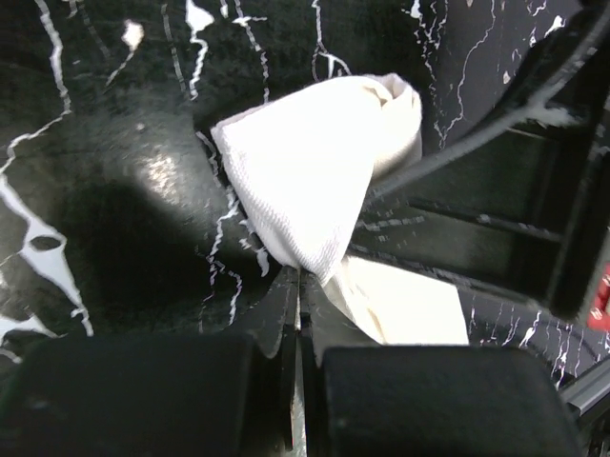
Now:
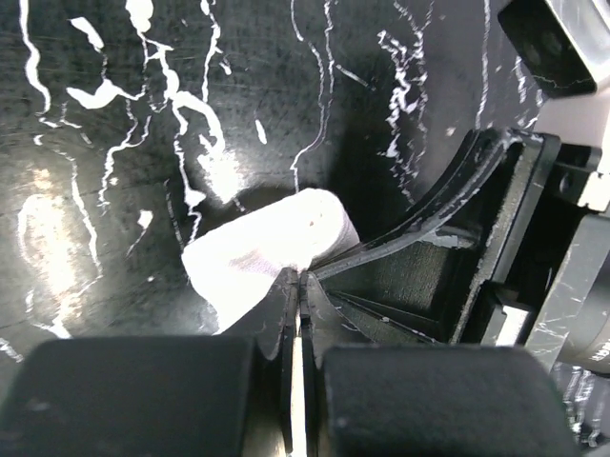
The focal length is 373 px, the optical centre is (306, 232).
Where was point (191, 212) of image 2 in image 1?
[194, 39]
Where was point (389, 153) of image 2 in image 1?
[413, 13]
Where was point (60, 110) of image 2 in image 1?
out of view
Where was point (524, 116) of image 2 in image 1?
[532, 2]
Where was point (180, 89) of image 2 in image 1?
out of view
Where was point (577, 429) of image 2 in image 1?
[565, 359]
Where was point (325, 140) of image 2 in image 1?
out of view
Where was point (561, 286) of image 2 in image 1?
out of view
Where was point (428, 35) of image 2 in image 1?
out of view
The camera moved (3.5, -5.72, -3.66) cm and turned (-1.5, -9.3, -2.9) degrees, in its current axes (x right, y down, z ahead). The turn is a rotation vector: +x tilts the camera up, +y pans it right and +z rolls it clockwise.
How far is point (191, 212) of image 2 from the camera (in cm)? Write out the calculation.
Match in image 1: (194, 39)
Lens distortion: small
Corrected for the turn = (194, 39) rotated by (1.5, 9.3, 2.9) degrees = (266, 29)
Disparity in y = 29 - 212 = -183 px
Pixels from centre = 29 - 232 = -203 px
Depth = (focal length * move down - pixels from centre * move ahead) / disparity = (373 * (-5.72) - (-203) * (-3.66)) / (-183) = (-2133.56 - 742.98) / (-183) = -2876.54 / (-183) = 15.7 cm
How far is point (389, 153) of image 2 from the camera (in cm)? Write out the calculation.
Match in image 1: (413, 13)
Lens distortion: small
Corrected for the turn = (413, 13) rotated by (1.5, 9.3, 2.9) degrees = (497, -8)
Disparity in y = -8 - 153 = -161 px
Pixels from centre = -8 - 232 = -240 px
Depth = (focal length * move down - pixels from centre * move ahead) / disparity = (373 * (-5.72) - (-240) * (-3.66)) / (-161) = (-2133.56 - 878.4) / (-161) = -3011.96 / (-161) = 18.7 cm
